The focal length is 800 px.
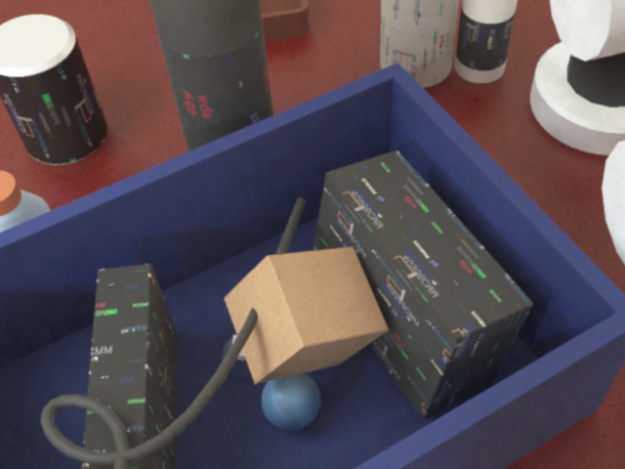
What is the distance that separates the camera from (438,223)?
52.6 cm

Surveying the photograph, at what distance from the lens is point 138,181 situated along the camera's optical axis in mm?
534

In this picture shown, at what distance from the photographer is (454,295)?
1.592ft

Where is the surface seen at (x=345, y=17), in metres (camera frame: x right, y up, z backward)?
(0.034, 0.223, -0.817)

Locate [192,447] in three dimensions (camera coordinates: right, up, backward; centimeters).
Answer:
(-8.1, -14.4, -54.2)

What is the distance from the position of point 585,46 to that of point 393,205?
0.728 ft

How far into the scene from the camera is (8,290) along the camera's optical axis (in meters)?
0.54

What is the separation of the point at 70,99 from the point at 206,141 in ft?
0.41

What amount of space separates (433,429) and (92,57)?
54.8 centimetres

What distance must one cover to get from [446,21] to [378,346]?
0.30 meters

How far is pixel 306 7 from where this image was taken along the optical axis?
783 millimetres

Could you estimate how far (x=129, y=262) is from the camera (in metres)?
0.58

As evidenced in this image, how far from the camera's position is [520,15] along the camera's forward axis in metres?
0.81

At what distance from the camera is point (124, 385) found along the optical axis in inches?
18.54

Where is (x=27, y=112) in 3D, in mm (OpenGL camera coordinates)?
(-231, 99, -657)

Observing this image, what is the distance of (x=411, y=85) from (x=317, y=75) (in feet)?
0.67

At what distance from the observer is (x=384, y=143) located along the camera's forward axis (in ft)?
2.08
